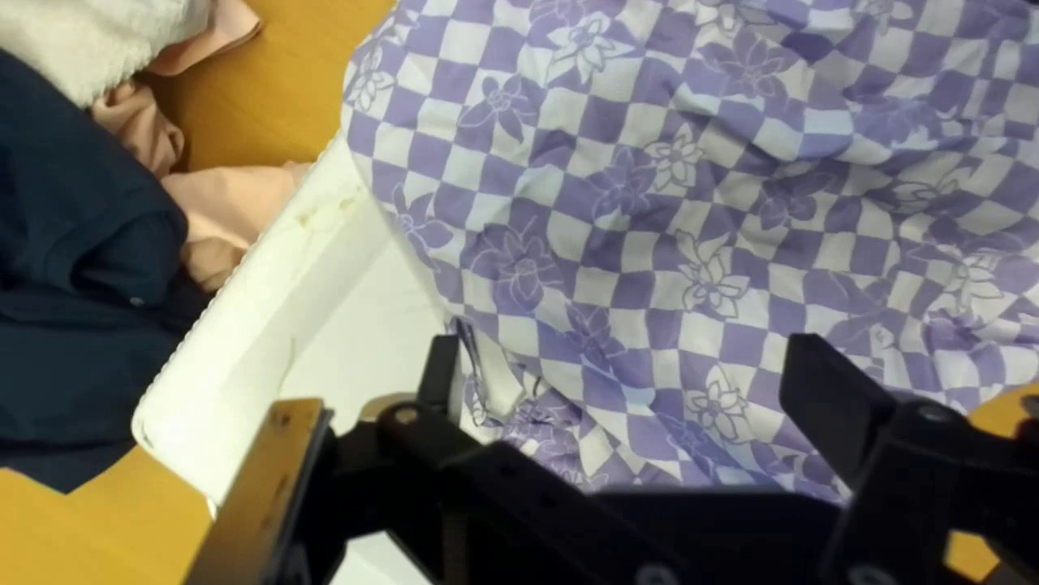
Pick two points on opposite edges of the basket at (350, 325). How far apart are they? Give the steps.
Actual span: about 14.1 cm
Opposite edges: (202, 493), (395, 236)
Span in the image = sqrt((395 - 202)^2 + (493 - 236)^2) = 321 px
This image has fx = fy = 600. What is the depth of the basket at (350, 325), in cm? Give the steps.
Depth = focal length * actual span / span in the image = 600 * 14.1 / 321 = 26.4 cm
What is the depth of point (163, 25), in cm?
28.6
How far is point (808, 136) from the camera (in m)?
0.208
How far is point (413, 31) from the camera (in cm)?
23.0
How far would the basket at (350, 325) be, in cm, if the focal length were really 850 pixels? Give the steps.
Depth = focal length * actual span / span in the image = 850 * 14.1 / 321 = 37.3 cm
